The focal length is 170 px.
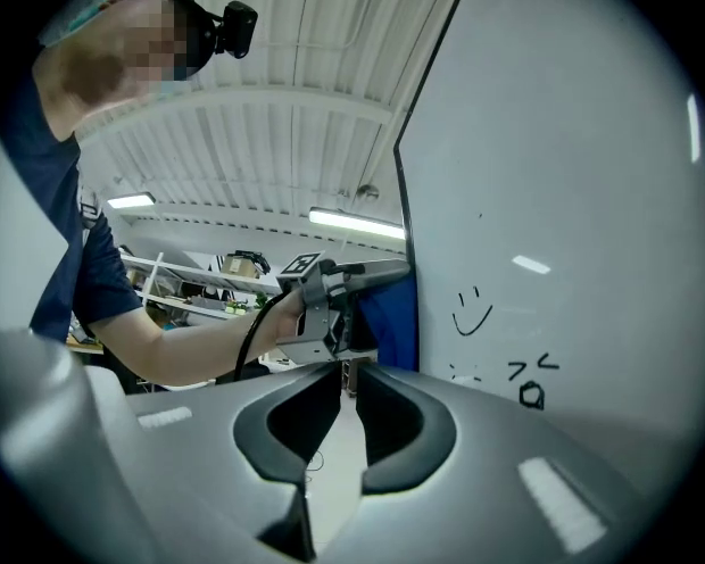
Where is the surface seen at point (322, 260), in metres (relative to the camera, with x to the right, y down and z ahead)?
(-0.042, -0.030, 0.241)

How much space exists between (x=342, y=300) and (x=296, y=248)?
2.879 metres

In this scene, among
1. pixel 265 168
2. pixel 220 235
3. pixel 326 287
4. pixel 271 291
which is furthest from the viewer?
pixel 220 235

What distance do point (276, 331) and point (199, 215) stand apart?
10.661ft

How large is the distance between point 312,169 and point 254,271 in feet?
4.564

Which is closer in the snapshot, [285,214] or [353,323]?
[353,323]

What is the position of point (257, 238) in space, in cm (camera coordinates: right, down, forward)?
(-164.0, -76.5, 274.4)

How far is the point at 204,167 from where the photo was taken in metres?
1.482

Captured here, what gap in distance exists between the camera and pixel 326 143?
4.459 feet

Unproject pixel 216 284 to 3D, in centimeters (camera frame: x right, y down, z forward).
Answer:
(-188.4, 3.5, 204.6)

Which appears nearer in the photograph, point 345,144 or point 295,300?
point 295,300

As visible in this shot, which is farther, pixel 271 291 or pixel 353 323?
pixel 271 291

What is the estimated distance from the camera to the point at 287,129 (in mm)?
1204

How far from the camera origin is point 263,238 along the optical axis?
276.5 cm

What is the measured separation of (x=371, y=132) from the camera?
123.0 centimetres

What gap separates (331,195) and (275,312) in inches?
82.47

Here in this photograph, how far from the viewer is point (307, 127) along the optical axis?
120.5 cm

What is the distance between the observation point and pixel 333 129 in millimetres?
1220

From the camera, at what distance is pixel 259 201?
2147mm

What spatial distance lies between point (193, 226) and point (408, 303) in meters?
3.947

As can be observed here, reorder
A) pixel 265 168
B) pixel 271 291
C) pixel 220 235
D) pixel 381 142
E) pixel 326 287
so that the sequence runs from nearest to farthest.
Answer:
pixel 326 287 < pixel 381 142 < pixel 265 168 < pixel 271 291 < pixel 220 235

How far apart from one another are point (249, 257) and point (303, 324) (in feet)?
7.030

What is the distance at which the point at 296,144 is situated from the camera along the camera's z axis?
4.482 feet
